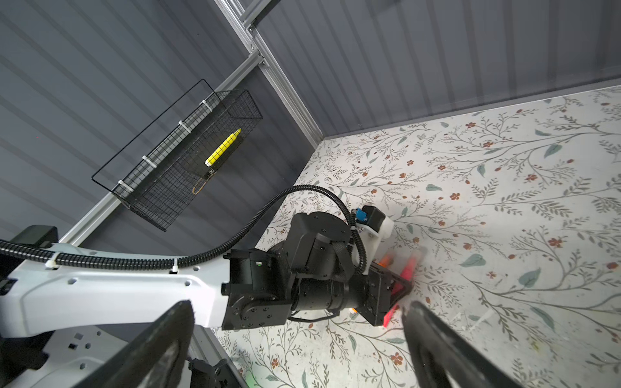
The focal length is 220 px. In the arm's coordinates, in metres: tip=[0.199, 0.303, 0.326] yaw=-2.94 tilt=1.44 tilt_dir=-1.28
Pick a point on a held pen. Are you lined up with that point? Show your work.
Held pen: at (408, 267)
Going straight down, the gripper lands: below the image
Gap right in the image ≈ 0.023 m
Gap up in the image ≈ 0.193 m
Image right, in the arm's axes = (cos(yaw), sin(yaw)) = (cos(-2.94), sin(-2.94)) = (-0.980, -0.200)
Image up, in the arm's axes = (-sin(yaw), cos(yaw)) = (0.200, -0.980)
Move = gap right · image right + gap up · image up = 0.023 · (-0.980, -0.200) + 0.193 · (0.200, -0.980) = (0.016, -0.194) m
New position = tip + move = (0.199, 0.303) + (0.016, -0.194) = (0.215, 0.109) m
Distance to move = √(0.016² + (-0.194)²) = 0.195 m
Lined up (within 0.02 m)? 0.195 ≥ 0.02, so no
